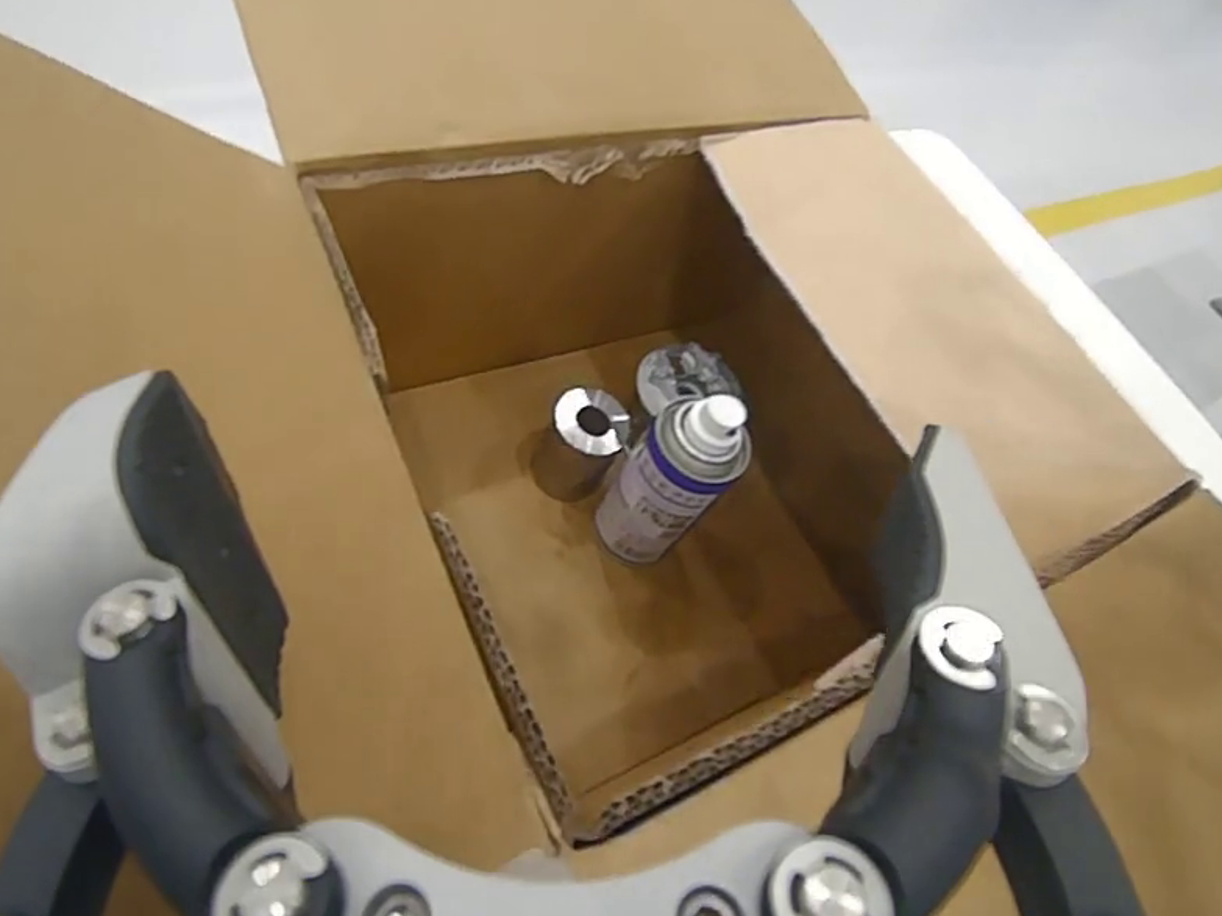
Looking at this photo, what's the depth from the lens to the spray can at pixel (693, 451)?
31.3 cm
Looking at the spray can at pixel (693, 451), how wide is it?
4.1 cm
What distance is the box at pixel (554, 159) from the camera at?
32.4 cm
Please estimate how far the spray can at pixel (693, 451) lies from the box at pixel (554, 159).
13.9 cm
